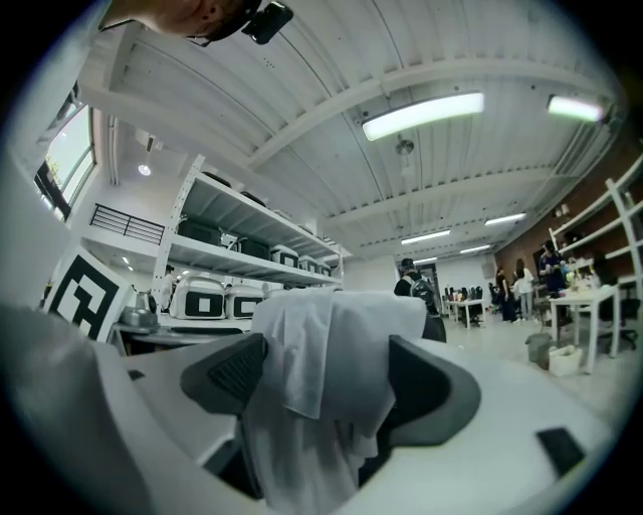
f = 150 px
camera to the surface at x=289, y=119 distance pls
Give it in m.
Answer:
1.201 m
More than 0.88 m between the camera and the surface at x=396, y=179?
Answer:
yep
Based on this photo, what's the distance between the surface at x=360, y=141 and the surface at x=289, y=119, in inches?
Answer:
32.4 in
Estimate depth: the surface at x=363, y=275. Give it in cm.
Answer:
516.9 cm
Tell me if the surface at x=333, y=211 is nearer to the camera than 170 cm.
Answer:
nope
